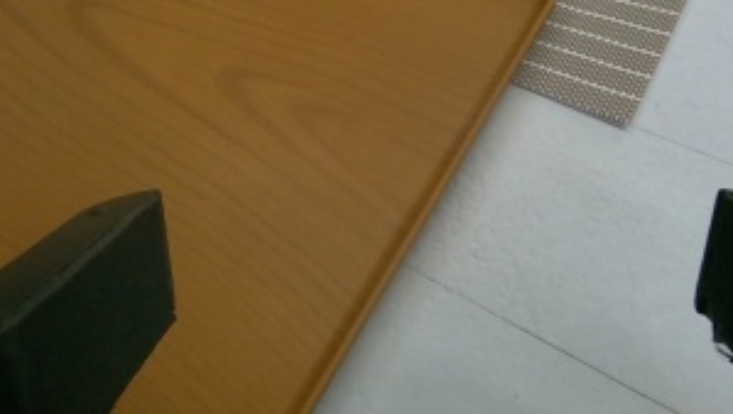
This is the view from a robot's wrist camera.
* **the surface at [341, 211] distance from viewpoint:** 8 inches.
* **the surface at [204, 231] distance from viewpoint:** 8 inches.
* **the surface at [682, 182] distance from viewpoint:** 7 inches.
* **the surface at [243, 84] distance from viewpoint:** 9 inches.
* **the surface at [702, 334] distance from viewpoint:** 7 inches.
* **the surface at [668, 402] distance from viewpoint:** 6 inches.
